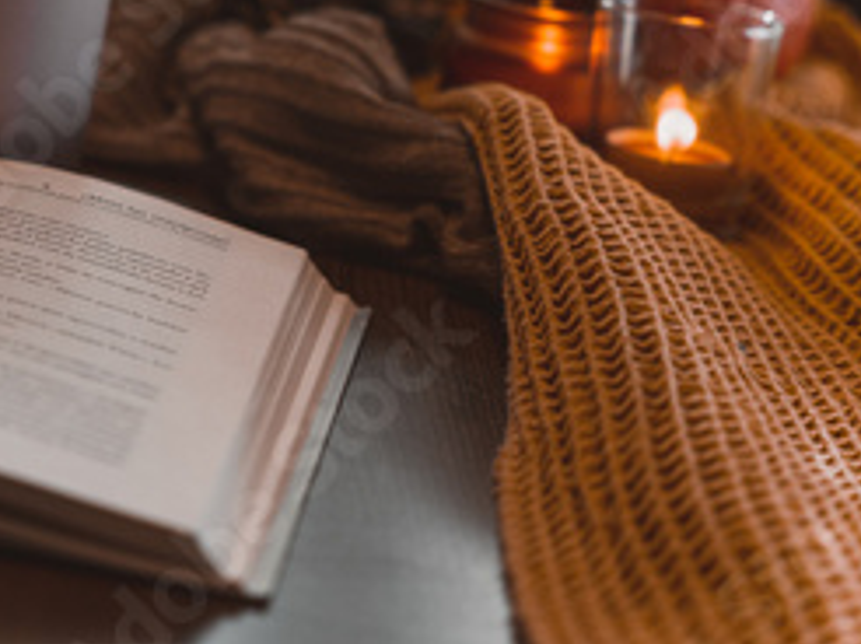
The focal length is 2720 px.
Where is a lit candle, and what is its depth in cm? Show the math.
Position in the image: (677, 159)
Opposite edges: (610, 131), (733, 204)
Size in the image = √((733 − 610)² + (204 − 131)²) = 143 px
Actual size ≈ 4.8 cm
Depth = focal length × actual size / size in the image = 2720 × 4.8 / 143 = 91.3 cm
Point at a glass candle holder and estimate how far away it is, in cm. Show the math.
Position in the image: (684, 99)
Opposite edges: (666, 1), (712, 232)
Size in the image = √((712 − 666)² + (232 − 1)²) = 236 px
Actual size ≈ 7.9 cm
Depth = focal length × actual size / size in the image = 2720 × 7.9 / 236 = 91.1 cm
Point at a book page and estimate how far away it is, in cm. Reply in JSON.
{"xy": [15, 334], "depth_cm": 75.6}
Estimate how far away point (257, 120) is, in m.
0.92
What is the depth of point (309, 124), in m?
0.92
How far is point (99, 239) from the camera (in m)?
0.82
